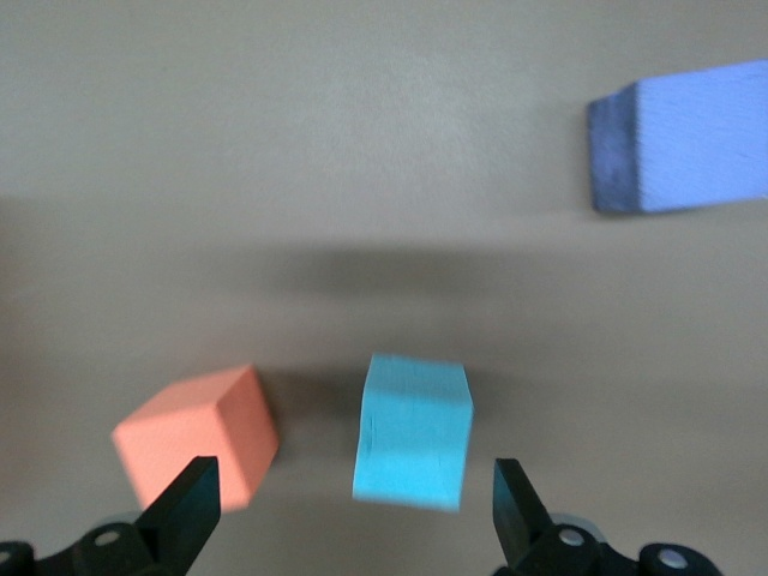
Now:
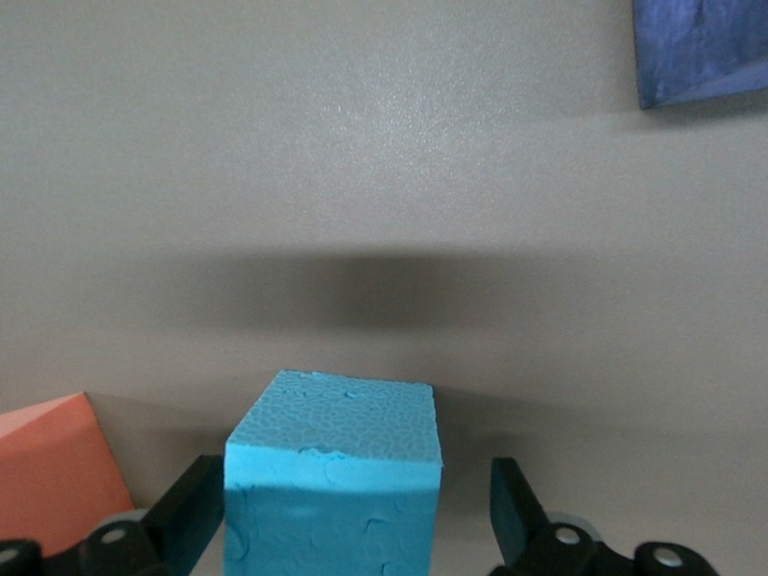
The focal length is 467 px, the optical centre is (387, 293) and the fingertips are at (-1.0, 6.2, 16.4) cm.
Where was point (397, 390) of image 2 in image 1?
[444, 366]
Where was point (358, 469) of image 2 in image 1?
[427, 409]
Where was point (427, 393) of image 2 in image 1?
[461, 368]
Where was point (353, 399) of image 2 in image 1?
[420, 372]
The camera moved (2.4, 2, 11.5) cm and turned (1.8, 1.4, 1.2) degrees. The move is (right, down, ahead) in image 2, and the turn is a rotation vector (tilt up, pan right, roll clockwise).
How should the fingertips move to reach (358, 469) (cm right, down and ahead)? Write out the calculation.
Same point in image 1: (427, 409)
Lens distortion: small
Without the rotation = (427, 409) rotated by (-1.8, -1.4, -1.2) degrees = (418, 424)
Shift in x = 418 - 358 = 60 px
Pixels from centre = 418 - 387 = 31 px
Depth = (focal length × move right - pixels from centre × move ahead) / shift = (467 × 2.4 - 31 × 11.5) / 60 = (1120.8 - 356.5) / 60 = 764.3 / 60 = 12.7 cm
Right of the camera = (x - centre x) × depth / focal length = (358 - 387) × 12.7 / 467 = -0.8 cm
Down from the camera = (y - centre y) × depth / focal length = (469 - 293) × 12.7 / 467 = 4.8 cm
Offset = (right, down, depth) - fingertips = (-0.8, 4.8, 12.7) - (-1.0, 6.2, 16.4) = (0.2, -1.4, -3.7) cm
Between the fingers? maybe
